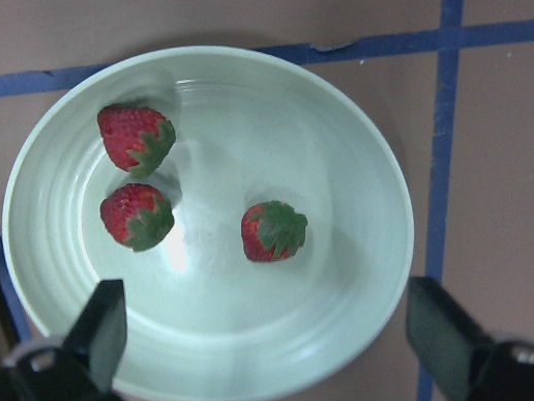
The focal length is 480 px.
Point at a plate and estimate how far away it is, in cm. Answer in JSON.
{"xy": [230, 332], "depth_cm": 27.3}
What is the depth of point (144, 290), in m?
0.264
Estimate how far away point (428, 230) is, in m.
0.257
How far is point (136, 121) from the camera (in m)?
0.209
